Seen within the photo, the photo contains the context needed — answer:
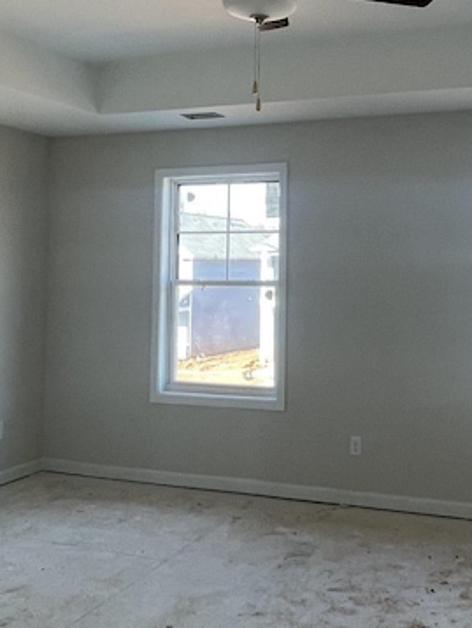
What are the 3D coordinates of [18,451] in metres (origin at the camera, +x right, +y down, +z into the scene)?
(-1.54, 0.96, 5.67)

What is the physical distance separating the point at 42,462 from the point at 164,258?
1830 millimetres

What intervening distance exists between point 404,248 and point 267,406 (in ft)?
4.73

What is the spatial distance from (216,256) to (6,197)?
1.56 metres

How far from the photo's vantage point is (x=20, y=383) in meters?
5.64

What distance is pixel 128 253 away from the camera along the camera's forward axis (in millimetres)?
5498

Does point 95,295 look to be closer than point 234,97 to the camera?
No

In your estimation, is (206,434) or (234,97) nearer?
(234,97)

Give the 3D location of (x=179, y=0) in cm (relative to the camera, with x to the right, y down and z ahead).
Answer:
(-28, -158, 350)

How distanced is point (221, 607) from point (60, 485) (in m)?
2.34

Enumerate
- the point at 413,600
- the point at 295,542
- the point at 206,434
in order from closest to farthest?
the point at 413,600, the point at 295,542, the point at 206,434

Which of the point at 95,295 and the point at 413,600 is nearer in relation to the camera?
the point at 413,600

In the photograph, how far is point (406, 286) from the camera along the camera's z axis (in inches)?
178

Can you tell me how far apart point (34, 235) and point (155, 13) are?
95.0 inches

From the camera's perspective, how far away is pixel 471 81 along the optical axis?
370 cm

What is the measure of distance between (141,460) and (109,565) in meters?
1.53

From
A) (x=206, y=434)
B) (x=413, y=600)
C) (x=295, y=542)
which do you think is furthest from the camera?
(x=206, y=434)

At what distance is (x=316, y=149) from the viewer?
4.74 metres

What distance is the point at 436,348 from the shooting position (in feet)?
14.6

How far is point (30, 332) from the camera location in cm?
569

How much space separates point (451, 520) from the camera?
4405 millimetres

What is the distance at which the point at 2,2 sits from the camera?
367 cm

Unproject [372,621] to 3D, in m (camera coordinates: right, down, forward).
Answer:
(0.61, 1.32, 3.23)
